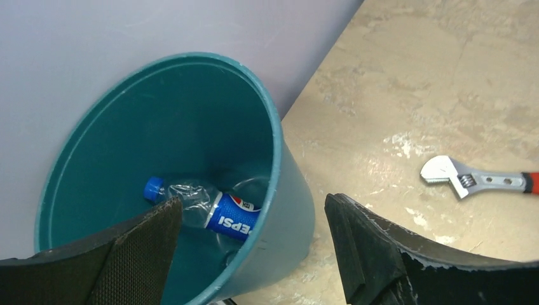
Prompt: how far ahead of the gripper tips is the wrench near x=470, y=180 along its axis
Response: about 14.4 cm

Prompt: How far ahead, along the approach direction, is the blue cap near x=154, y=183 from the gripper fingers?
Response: about 13.1 cm

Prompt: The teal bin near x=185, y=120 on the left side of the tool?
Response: yes

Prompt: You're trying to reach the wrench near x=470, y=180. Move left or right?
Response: right

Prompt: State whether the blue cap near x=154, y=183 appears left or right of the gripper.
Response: left

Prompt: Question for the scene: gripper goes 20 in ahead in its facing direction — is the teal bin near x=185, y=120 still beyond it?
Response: no

